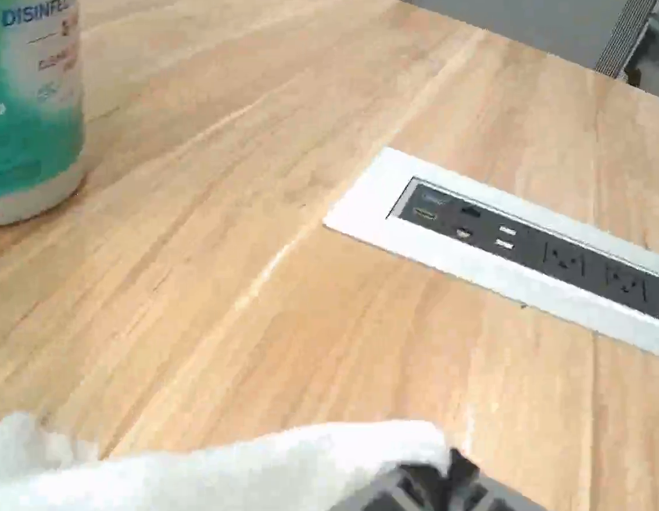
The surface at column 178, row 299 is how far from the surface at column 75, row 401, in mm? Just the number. 65
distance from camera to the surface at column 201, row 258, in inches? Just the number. 11.0
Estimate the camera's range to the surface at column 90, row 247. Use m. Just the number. 0.273
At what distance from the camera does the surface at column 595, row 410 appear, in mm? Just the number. 239
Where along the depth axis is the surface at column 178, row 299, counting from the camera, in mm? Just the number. 255
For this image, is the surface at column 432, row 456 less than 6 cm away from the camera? no
